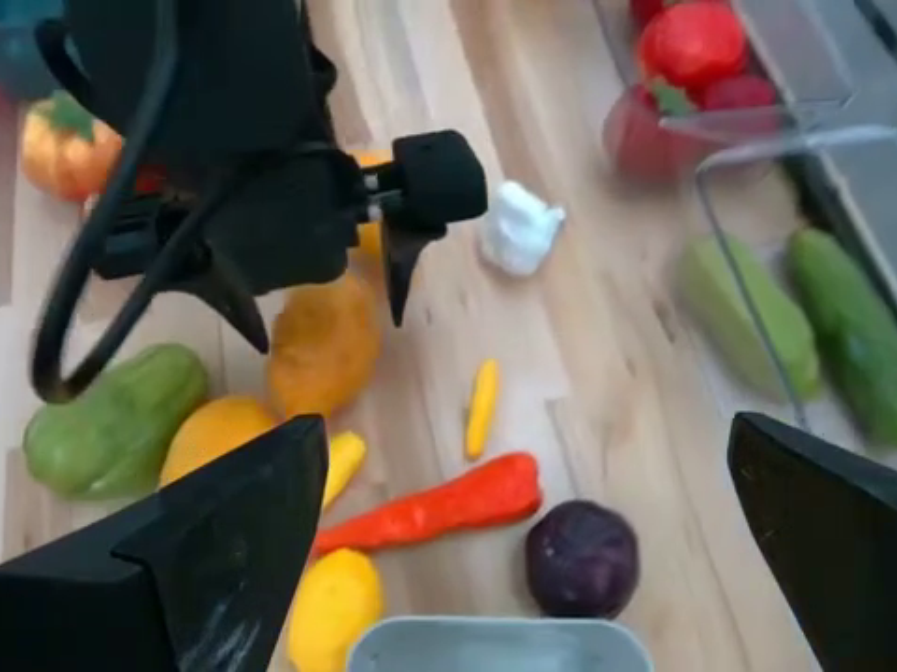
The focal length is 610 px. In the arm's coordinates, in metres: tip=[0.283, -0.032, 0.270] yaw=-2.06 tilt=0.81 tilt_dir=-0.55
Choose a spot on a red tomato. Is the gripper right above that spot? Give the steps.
Red tomato: pixel (692, 49)
Spot straight below the gripper: (463, 575)
Error right in the picture ≈ 0.166 m
Error up in the picture ≈ 0.366 m
Picture right, in the arm's axes = (cos(yaw), sin(yaw)) = (cos(-2.06), sin(-2.06)) = (-0.470, -0.883)
Picture up, in the arm's axes = (-sin(yaw), cos(yaw)) = (0.883, -0.470)
Move = error right · picture right + error up · picture up = 0.166 · (-0.470, -0.883) + 0.366 · (0.883, -0.470) = (0.245, -0.319) m
Target = tip + move = (0.283, -0.032) + (0.245, -0.319) = (0.528, -0.351) m
Length of the move = √(0.245² + (-0.319)²) = 0.402 m
Lined up (within 0.02 m)? 0.402 ≥ 0.02, so no
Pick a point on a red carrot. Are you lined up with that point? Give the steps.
Red carrot: pixel (492, 495)
Spot straight below the gripper: (463, 575)
Error right in the picture ≈ 0.014 m
Error up in the picture ≈ 0.039 m
Picture right, in the arm's axes = (cos(yaw), sin(yaw)) = (cos(-2.06), sin(-2.06)) = (-0.470, -0.883)
Picture up, in the arm's axes = (-sin(yaw), cos(yaw)) = (0.883, -0.470)
Move = error right · picture right + error up · picture up = 0.014 · (-0.470, -0.883) + 0.039 · (0.883, -0.470) = (0.028, -0.031) m
Target = tip + move = (0.283, -0.032) + (0.028, -0.031) = (0.311, -0.063) m
Length of the move = √(0.028² + (-0.031)²) = 0.042 m
Lined up (within 0.02 m)? 0.042 ≥ 0.02, so no
